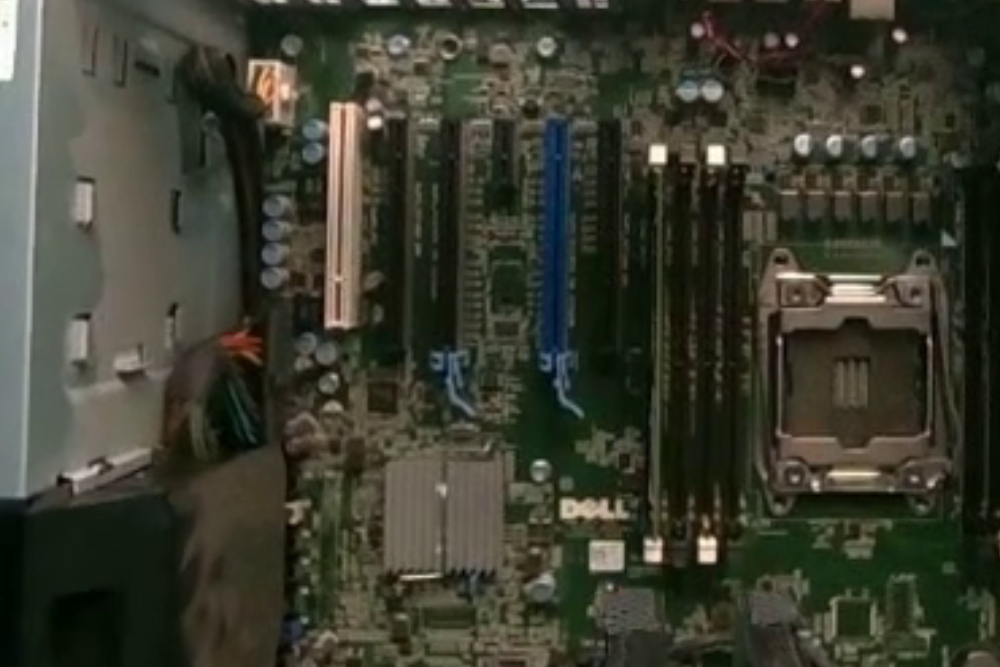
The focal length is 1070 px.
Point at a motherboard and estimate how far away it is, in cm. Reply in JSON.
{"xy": [685, 298], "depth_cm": 42.1}
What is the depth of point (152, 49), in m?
0.341
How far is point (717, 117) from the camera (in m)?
0.426
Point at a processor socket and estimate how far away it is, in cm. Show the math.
Location: (852, 344)
Edge pixels: (852, 274), (852, 492)
Apparent span = 492 − 274 = 218 px
Actual span ≈ 8.6 cm
Depth = focal length × actual span ÷ apparent span = 1070 × 8.6 ÷ 218 = 42.2 cm
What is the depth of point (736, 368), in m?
0.420
